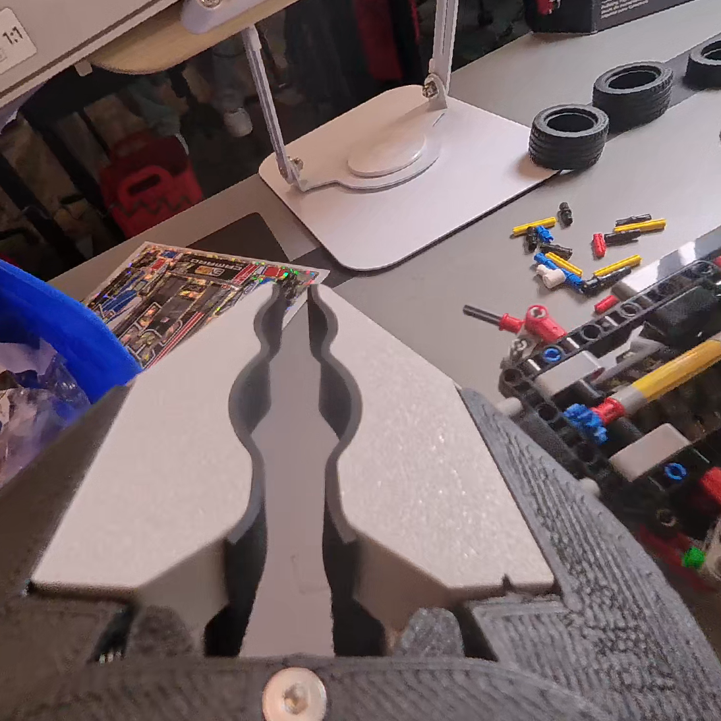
Between the spot at x=642, y=497 and the grey table at x=453, y=323, the distance is 14.4 cm.
The segment joining the spot at x=613, y=440 and the spot at x=607, y=116 has a length of 24.7 cm.
The scene depth at the grey table at x=453, y=323 is 29.2 cm.
The straight-line distance between the spot at x=149, y=314 and the spot at x=274, y=406 is 15.1 cm.
